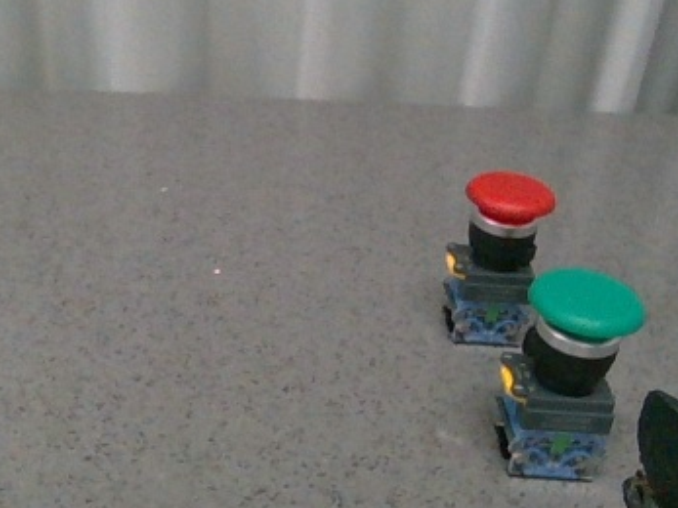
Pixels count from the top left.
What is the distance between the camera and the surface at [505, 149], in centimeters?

62.3 centimeters

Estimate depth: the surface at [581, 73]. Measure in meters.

0.712 meters

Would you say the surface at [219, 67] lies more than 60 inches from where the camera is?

nope

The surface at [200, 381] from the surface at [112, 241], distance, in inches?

5.4 inches

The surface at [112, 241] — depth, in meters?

0.440 meters

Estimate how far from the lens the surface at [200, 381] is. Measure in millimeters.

341 millimeters

